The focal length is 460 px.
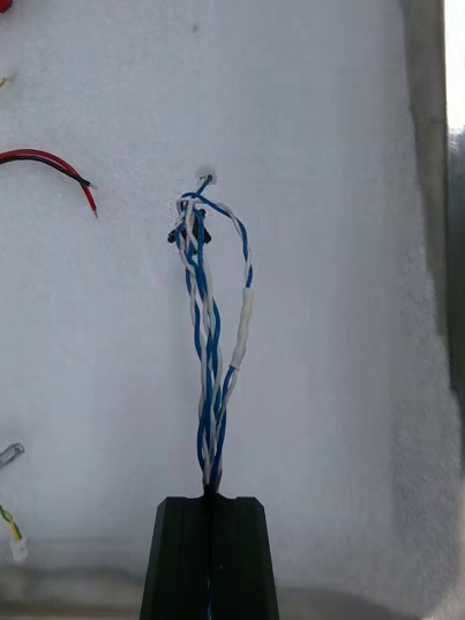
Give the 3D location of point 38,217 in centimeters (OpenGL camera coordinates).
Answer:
(-7.6, 3.6, -17.3)

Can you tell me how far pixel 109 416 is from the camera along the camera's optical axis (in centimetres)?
18.2

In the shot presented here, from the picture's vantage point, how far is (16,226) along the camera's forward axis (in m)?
0.174

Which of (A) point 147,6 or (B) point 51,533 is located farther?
(B) point 51,533

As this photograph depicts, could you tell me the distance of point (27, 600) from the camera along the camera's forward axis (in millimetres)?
183

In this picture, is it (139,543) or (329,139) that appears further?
(139,543)

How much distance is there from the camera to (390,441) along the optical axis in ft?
0.586

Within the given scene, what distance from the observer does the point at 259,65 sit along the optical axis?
0.534ft

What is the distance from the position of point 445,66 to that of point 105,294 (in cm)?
14.7

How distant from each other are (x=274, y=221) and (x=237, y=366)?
0.187 ft

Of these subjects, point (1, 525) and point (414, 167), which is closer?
point (414, 167)

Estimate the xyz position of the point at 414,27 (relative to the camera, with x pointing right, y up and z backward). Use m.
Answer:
(0.065, 0.101, -0.159)

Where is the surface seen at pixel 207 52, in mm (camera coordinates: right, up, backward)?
(-9, 95, -163)

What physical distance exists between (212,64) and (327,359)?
11.8 cm

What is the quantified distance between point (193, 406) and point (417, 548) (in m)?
0.104

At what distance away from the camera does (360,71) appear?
16.2 cm

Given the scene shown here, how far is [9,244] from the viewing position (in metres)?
0.175

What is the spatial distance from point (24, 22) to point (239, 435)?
17.9cm

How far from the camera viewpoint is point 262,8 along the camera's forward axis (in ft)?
0.525

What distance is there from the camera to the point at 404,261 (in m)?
0.171

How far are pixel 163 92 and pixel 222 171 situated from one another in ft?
0.121
